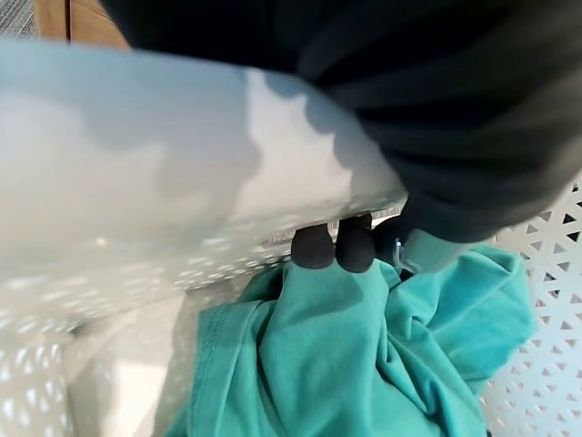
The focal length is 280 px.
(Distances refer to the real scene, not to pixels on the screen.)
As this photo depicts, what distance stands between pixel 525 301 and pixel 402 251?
0.130 metres

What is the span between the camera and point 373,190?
75 millimetres

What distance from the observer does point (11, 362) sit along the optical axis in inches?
4.75

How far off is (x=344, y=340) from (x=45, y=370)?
149mm

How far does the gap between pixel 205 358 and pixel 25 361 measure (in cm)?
7.9

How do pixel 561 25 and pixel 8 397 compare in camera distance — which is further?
pixel 8 397

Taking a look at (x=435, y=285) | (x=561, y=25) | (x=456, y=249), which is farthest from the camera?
(x=435, y=285)

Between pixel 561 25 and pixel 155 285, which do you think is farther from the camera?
pixel 155 285

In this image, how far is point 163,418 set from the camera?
0.521ft

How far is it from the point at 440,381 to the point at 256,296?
4.56 inches

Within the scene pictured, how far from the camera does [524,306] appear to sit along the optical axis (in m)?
0.177

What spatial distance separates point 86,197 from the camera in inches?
1.77

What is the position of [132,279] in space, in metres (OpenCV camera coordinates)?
(-0.050, 0.013, 0.086)

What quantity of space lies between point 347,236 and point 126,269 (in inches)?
3.11

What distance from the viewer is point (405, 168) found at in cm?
6.8

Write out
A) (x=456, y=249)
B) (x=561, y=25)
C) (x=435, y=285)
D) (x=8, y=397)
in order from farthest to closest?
(x=435, y=285) → (x=8, y=397) → (x=456, y=249) → (x=561, y=25)

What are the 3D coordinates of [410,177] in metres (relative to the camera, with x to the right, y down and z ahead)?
(0.027, -0.014, 0.068)

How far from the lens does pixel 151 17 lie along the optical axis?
5.3 centimetres

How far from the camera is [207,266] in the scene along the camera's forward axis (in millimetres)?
109

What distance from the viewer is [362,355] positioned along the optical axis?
5.36 inches

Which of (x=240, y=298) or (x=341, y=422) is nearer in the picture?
(x=341, y=422)

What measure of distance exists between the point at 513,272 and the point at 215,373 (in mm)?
178

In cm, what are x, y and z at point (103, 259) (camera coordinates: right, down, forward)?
(-3.9, 0.5, 5.7)
